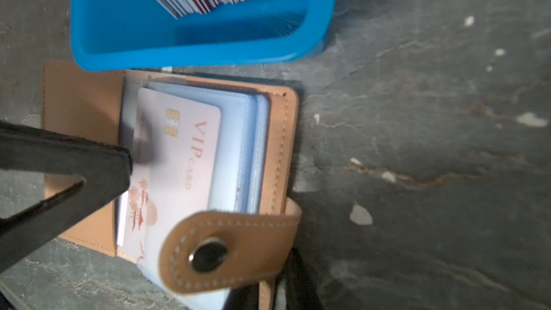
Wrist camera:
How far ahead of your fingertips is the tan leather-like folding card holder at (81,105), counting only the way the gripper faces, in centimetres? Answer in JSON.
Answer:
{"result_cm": 6.0}
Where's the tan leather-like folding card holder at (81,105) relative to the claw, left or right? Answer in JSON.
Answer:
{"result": "left"}
